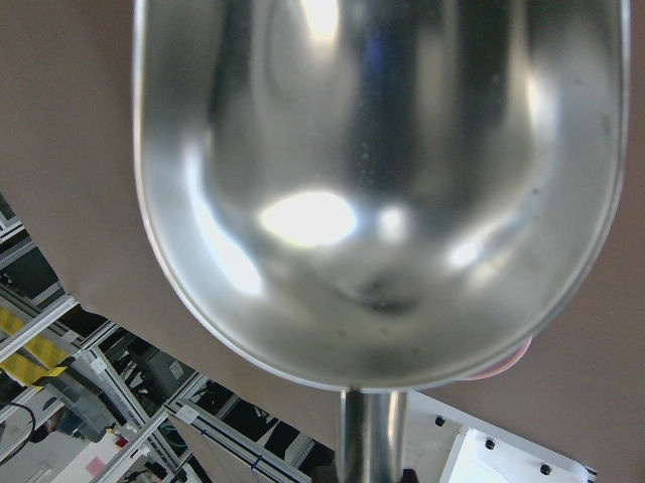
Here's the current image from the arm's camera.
How far does the camera sit from the surface at x=439, y=77? A rough figure will do. Say it as you would aloud. One hundred thirty-two millimetres.
is there a scoop here Yes.
Work out which of the surface at x=362, y=21 and the surface at x=150, y=255 is closer to the camera. The surface at x=362, y=21.
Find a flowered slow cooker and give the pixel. No flowered slow cooker in this image.
